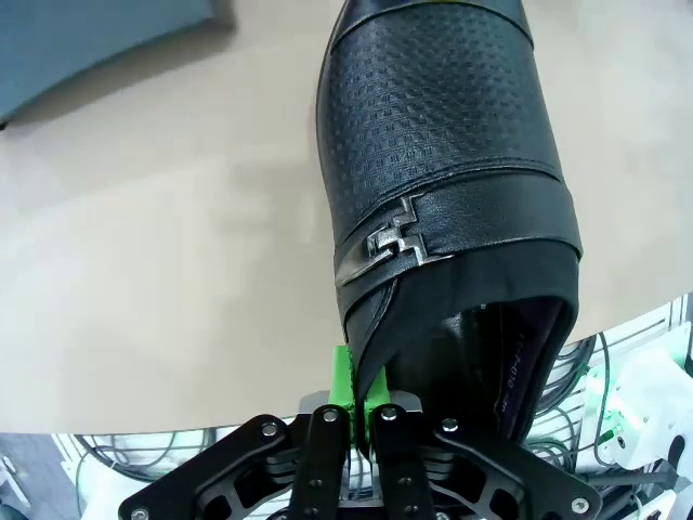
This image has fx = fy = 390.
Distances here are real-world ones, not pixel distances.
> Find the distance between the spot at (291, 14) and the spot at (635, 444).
65.2 centimetres.
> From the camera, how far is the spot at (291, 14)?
23.0 centimetres.
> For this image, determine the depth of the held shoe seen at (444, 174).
10.2 centimetres.
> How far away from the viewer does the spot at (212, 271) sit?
26.8 centimetres.
